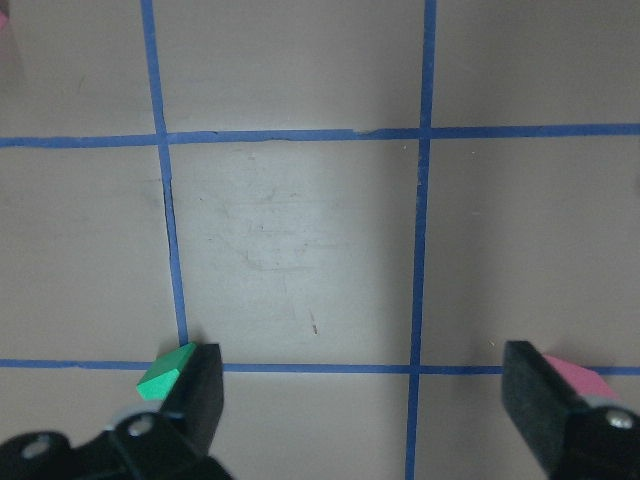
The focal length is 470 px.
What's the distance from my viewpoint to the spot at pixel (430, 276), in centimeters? 45.0 cm
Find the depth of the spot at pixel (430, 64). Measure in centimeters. 39.8 cm
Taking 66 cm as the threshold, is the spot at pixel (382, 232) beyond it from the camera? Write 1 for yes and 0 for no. 0
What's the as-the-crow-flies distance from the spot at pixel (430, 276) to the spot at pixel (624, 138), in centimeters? 20.7 cm
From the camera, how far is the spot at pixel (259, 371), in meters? 0.490 m
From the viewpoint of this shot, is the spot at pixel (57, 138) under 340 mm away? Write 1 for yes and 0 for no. 0
